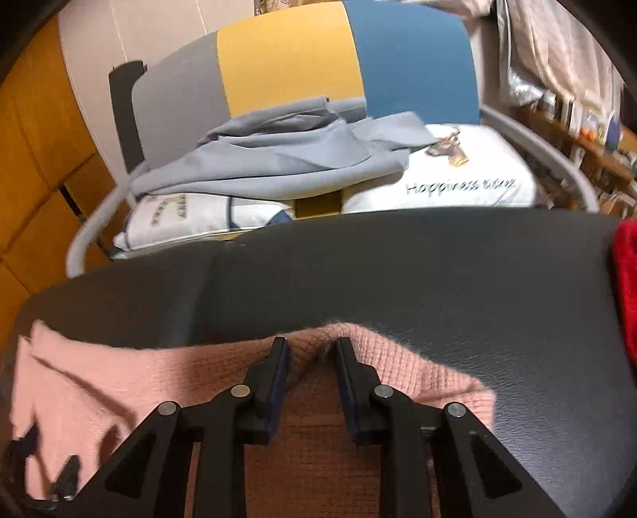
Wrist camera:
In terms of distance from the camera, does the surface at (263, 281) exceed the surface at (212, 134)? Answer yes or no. no
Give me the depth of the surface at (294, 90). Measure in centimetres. 52.2 centimetres
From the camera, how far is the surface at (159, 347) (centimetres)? 16.5 centimetres
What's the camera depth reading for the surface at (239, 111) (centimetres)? 56.6 centimetres
